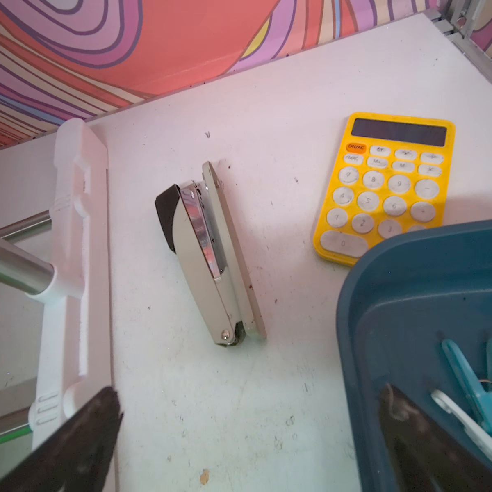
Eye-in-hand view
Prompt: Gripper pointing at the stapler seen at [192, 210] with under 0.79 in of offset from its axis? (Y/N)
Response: N

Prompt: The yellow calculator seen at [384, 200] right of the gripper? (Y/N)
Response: Y

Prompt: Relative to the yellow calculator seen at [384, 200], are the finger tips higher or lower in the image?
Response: lower

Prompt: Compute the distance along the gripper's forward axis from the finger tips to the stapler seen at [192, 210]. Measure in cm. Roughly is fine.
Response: 16

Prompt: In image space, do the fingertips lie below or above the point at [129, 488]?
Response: above

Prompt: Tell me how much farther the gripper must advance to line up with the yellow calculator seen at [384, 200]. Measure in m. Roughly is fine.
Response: 0.15

